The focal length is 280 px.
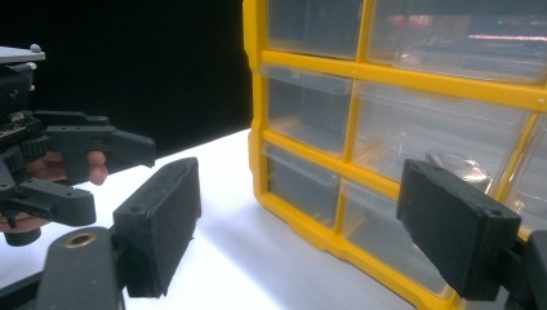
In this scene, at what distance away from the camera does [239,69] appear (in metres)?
0.59

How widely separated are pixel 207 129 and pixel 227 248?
322 mm

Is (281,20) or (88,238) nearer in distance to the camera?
(88,238)

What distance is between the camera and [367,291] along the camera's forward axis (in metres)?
0.28

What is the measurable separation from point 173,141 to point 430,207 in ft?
1.77

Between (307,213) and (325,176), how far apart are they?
0.08 metres

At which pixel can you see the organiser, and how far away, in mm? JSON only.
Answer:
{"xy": [387, 83], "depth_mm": 218}

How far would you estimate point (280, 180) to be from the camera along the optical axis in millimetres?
371

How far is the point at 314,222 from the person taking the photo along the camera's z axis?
33.9 centimetres

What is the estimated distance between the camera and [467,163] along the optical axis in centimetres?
20.4

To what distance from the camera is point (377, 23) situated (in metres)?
0.22

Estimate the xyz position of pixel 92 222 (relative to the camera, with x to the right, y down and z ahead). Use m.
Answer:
(-0.108, 0.041, 0.166)

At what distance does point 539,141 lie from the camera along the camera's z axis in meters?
0.17

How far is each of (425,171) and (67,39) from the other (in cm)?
50.2

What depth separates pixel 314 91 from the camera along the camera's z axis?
28.3cm

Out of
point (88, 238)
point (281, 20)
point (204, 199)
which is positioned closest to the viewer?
point (88, 238)

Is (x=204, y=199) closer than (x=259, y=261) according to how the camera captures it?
No

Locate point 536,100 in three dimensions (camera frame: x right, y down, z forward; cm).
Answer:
(15.1, -3.1, 16.0)
